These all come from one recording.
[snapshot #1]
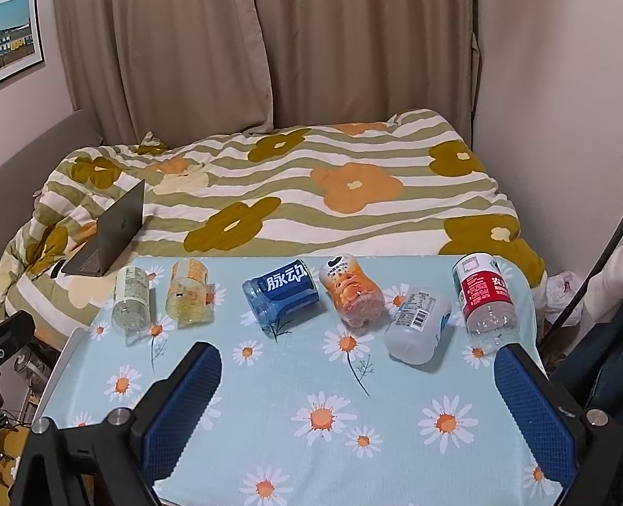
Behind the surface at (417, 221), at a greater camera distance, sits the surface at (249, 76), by 62.4 centimeters.
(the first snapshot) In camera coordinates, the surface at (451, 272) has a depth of 45.4 centimeters.
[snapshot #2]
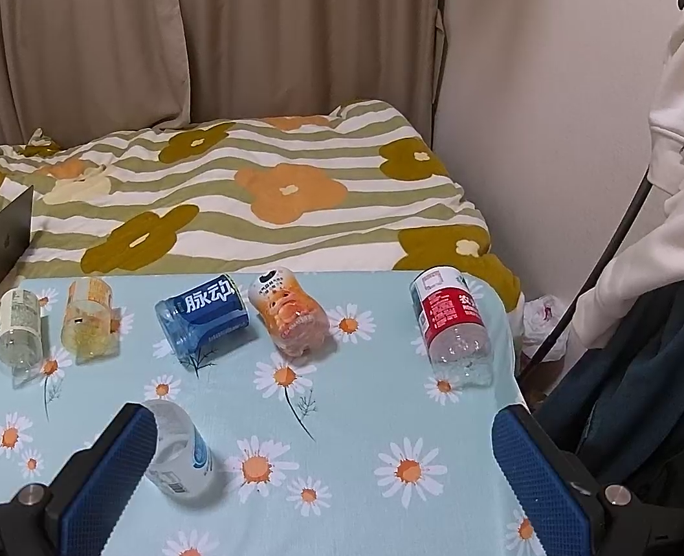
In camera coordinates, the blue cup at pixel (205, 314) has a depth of 37.7 centimeters.
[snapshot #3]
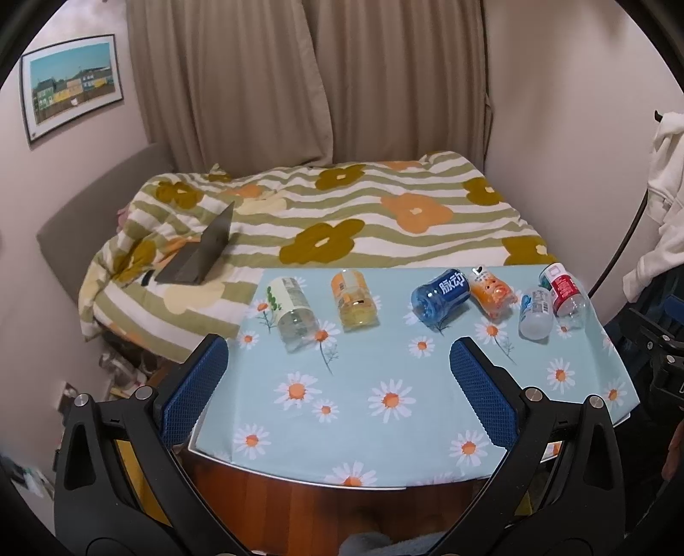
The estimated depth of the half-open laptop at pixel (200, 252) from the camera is 74.0 centimeters.
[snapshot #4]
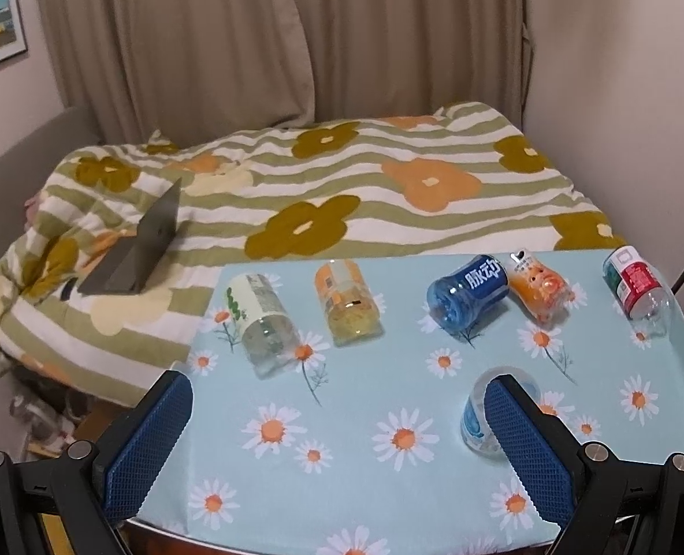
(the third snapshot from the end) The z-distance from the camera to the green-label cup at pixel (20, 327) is 34.0 centimeters.
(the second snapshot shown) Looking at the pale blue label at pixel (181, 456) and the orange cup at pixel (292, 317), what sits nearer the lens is the pale blue label.
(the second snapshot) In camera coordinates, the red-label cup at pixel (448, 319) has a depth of 38.2 centimeters.
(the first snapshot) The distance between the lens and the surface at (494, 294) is 33.6 centimeters.
